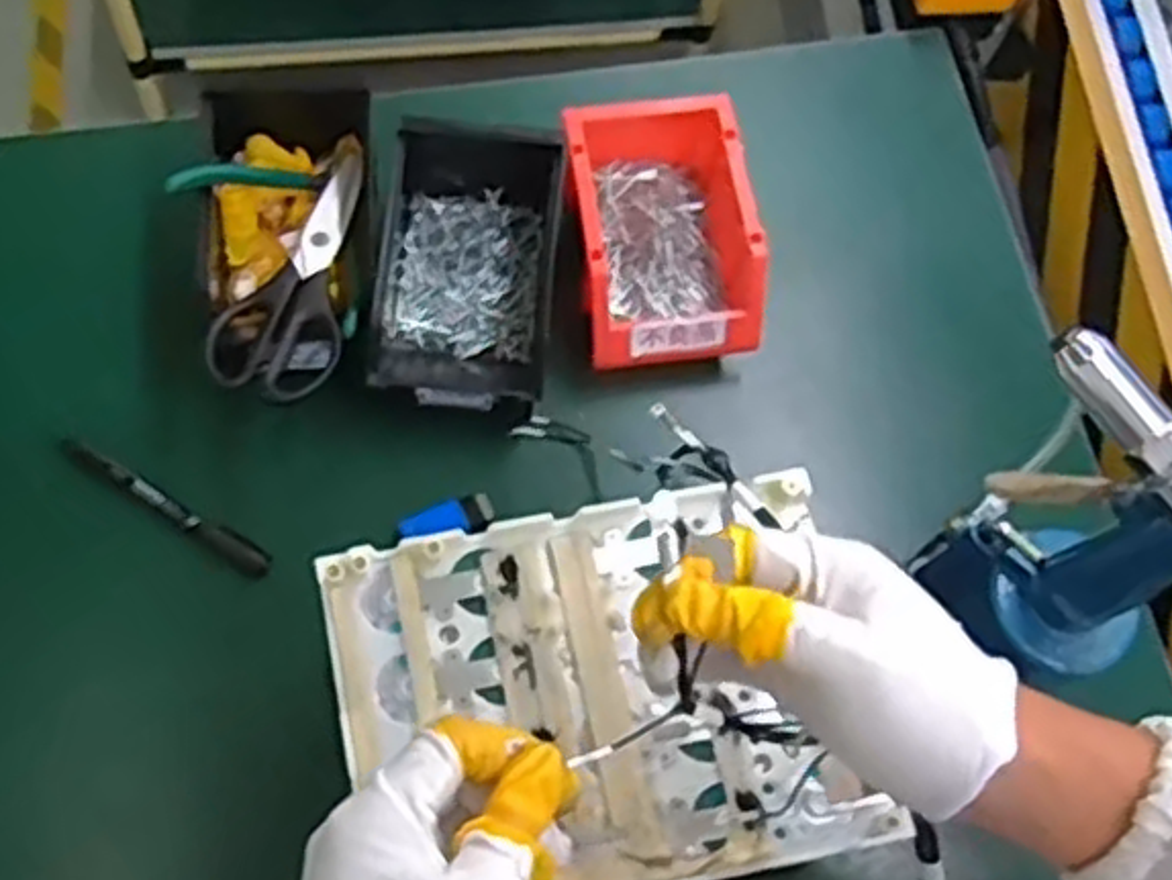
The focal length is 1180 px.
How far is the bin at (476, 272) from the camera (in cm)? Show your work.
Edge pixels: (484, 129), (449, 409)
Real size ≈ 17.7 cm
Apparent size = sqrt((484 - 449)^2 + (409 - 129)^2) = 282 px
Distance = focal length * real size / apparent size = 1180 * 17.7 / 282 = 74.1 cm
